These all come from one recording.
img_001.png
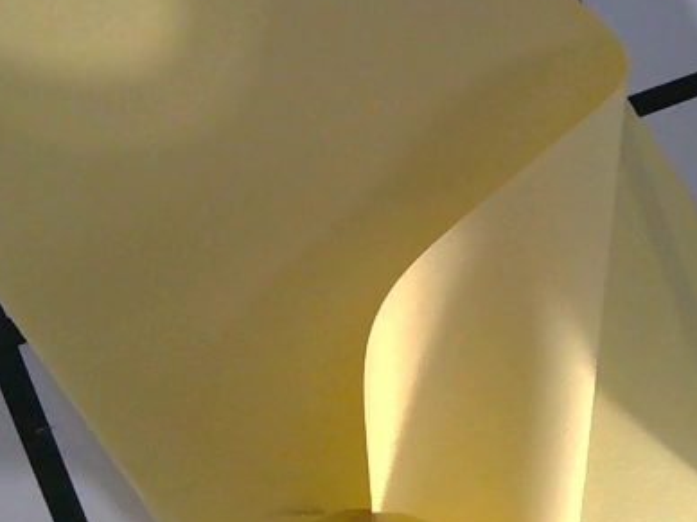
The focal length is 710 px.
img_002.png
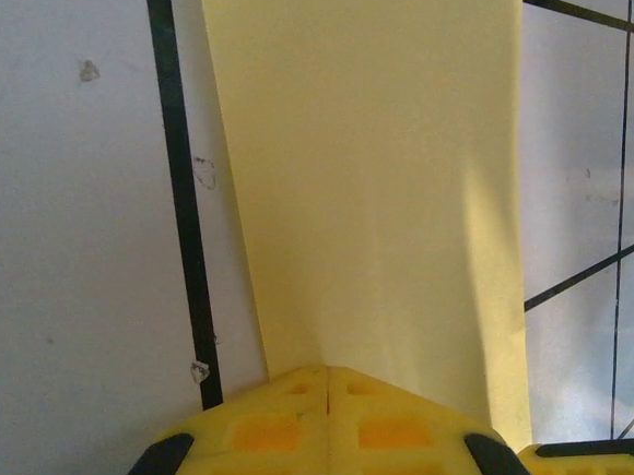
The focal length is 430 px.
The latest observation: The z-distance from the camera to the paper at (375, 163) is 0.098 m.
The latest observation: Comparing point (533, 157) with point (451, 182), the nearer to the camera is point (451, 182).
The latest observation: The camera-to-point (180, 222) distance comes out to 0.073 m.
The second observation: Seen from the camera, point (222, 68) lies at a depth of 0.074 m.
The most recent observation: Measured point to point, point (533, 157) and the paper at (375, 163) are 0.073 m apart.
